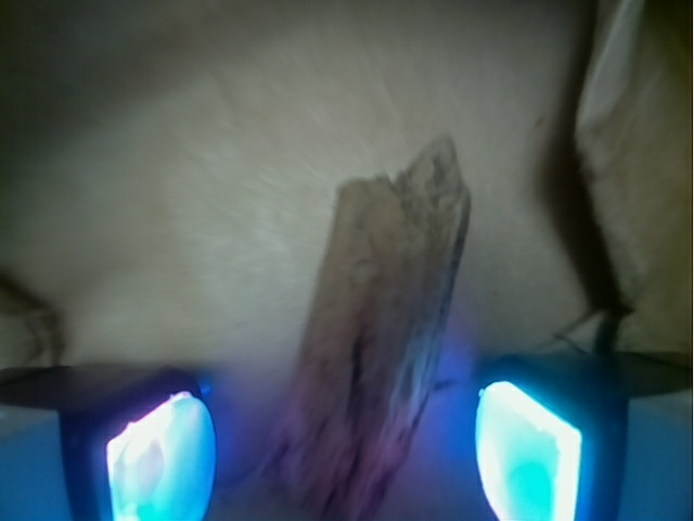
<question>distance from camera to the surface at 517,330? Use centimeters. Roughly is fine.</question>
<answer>6 centimeters</answer>
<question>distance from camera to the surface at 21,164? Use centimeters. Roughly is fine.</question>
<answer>7 centimeters</answer>
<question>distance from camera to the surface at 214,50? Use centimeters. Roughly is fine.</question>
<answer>7 centimeters</answer>
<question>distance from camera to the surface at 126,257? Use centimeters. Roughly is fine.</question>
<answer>7 centimeters</answer>
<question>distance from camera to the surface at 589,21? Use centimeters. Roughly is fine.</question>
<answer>7 centimeters</answer>
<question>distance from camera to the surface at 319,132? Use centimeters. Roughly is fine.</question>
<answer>7 centimeters</answer>
